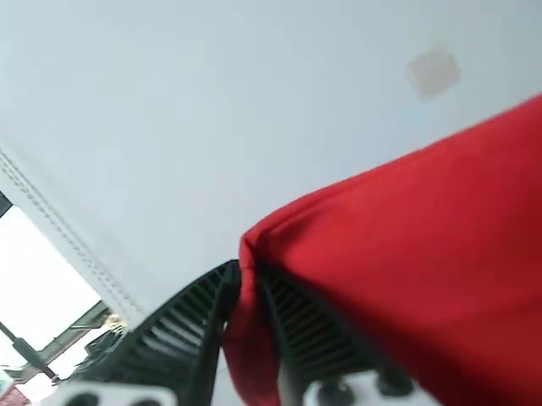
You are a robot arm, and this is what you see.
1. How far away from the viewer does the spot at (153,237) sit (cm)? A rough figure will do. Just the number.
57
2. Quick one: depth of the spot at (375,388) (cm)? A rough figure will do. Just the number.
7
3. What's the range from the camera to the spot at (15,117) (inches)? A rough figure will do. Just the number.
21
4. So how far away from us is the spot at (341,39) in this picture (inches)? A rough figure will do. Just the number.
21
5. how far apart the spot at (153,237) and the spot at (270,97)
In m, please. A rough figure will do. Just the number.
0.27
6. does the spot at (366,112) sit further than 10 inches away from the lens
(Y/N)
Y
